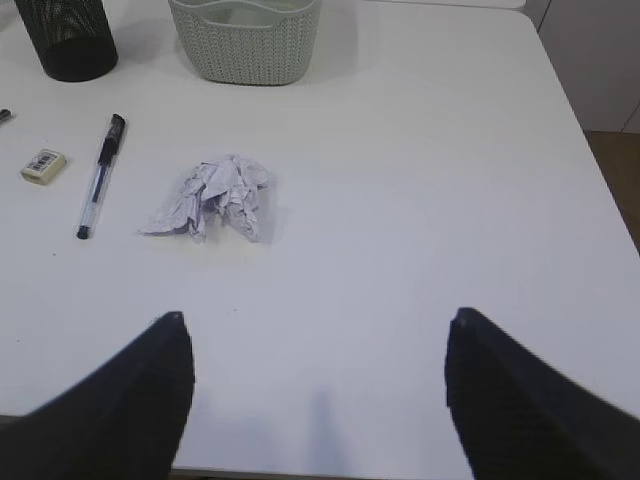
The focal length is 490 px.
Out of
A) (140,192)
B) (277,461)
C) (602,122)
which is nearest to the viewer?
(277,461)

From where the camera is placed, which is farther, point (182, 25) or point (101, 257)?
point (182, 25)

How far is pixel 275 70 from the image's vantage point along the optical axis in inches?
20.62

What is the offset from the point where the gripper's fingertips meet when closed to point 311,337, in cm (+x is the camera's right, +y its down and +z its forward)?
(-0.7, 5.9, 23.7)

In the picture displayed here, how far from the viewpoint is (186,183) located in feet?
1.40

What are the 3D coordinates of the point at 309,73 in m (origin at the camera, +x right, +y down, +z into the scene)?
(-0.014, -0.169, 0.562)

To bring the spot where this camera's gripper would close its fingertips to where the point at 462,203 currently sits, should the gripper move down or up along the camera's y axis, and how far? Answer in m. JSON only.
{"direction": "up", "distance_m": 0.041}

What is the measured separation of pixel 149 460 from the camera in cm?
9.2

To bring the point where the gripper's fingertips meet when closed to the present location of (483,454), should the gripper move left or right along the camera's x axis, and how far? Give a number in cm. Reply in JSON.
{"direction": "right", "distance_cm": 3.4}

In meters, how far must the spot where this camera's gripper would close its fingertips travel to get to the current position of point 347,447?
0.23

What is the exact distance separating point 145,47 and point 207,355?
0.40 m

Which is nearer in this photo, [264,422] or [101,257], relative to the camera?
[264,422]

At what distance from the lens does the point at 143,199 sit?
433 mm

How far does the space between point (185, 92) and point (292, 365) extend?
328 millimetres

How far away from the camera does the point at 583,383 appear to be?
13.62 inches

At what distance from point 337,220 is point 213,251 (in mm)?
108

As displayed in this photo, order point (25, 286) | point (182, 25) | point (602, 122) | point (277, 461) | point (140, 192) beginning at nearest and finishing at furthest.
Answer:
point (277, 461), point (25, 286), point (140, 192), point (182, 25), point (602, 122)

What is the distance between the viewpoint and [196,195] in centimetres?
40.4

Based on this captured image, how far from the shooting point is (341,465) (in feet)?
1.01

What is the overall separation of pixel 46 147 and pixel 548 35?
129.8cm

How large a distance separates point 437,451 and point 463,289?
0.12m

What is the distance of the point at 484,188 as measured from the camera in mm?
458

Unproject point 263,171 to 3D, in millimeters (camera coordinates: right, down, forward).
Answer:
(-52, -44, 437)

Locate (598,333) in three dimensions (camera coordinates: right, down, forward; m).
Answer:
(0.207, 0.084, 0.370)

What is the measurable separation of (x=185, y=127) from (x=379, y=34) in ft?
0.92

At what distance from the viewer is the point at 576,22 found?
1.30 metres

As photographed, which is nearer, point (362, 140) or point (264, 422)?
point (264, 422)
